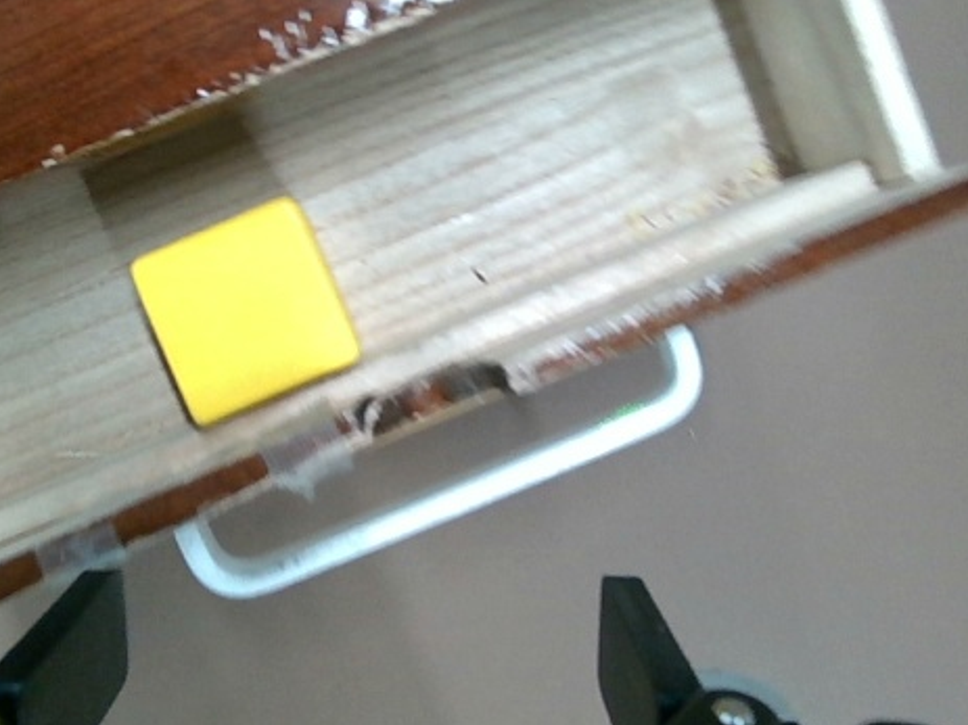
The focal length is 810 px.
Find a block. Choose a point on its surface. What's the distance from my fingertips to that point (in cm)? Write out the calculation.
Where the fingertips would meet: at (370, 596), depth ≈ 16.4 cm
Block: at (245, 312), depth ≈ 22.3 cm
Forward = object depth - fingertip depth = 22.3 - 16.4 = 5.9 cm
Right of the fingertips ≈ -3.8 cm
Down from the fingertips ≈ -5.7 cm
Total distance = sqrt(forward^2 + right^2 + down^2) = sqrt(5.9^2 + (-3.8)^2 + (-5.7)^2) = 9.0 cm
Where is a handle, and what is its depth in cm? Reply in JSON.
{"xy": [463, 489], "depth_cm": 30.7}
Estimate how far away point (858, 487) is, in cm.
41.3
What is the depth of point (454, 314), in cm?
27.6
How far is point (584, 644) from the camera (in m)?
0.403
